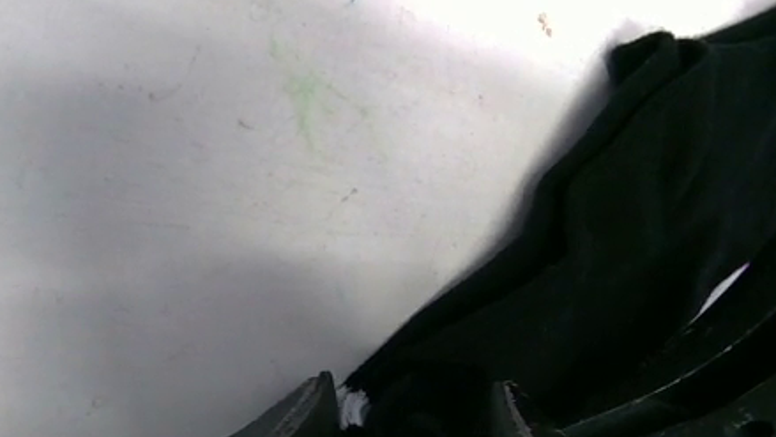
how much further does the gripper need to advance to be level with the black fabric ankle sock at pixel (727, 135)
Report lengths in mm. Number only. 89
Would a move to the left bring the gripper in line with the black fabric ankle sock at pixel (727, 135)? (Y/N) N
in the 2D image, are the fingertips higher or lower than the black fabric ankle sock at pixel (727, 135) lower
